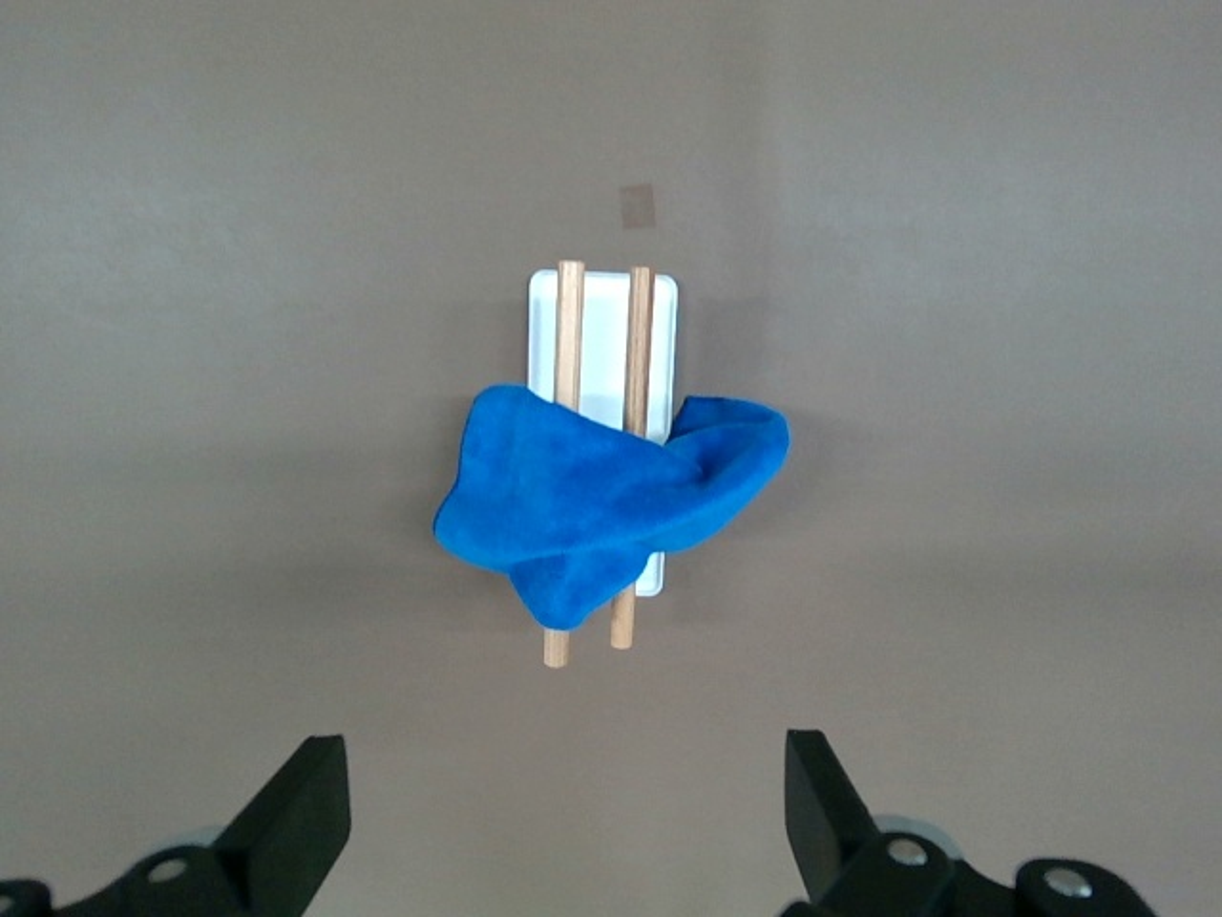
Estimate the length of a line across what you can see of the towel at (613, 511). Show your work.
Physical span ~ 17.9 cm
Edge pixels: (443, 501), (730, 519)
Apparent span = sqrt((730 - 443)**2 + (519 - 501)**2) = 288 px
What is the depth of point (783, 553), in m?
0.577
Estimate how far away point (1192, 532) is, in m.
0.580
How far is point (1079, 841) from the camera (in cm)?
63.0
